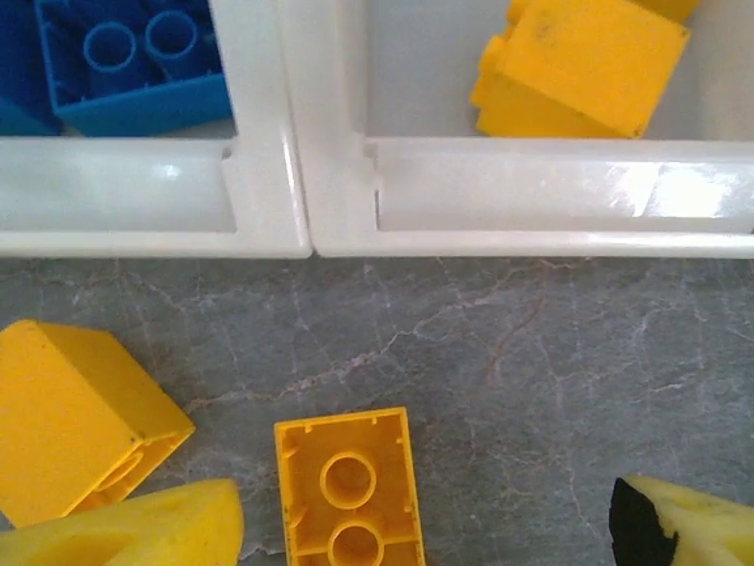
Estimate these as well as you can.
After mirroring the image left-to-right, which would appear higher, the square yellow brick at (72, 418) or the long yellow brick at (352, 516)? the square yellow brick
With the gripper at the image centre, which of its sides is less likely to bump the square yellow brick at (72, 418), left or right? right
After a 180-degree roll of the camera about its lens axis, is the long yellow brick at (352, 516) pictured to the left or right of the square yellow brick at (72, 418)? left
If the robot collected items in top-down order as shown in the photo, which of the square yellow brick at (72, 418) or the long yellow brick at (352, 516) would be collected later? the long yellow brick
